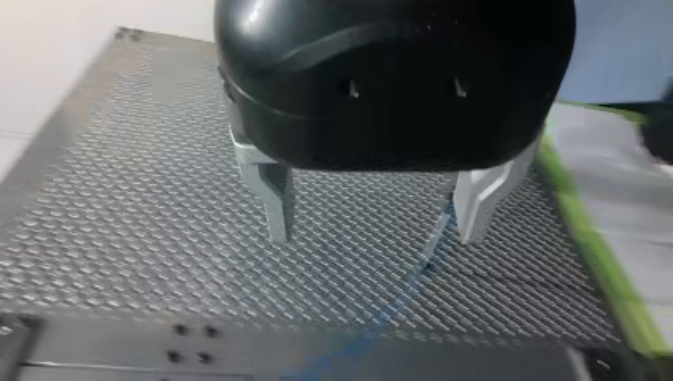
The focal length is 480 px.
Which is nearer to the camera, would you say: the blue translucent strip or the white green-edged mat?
The blue translucent strip
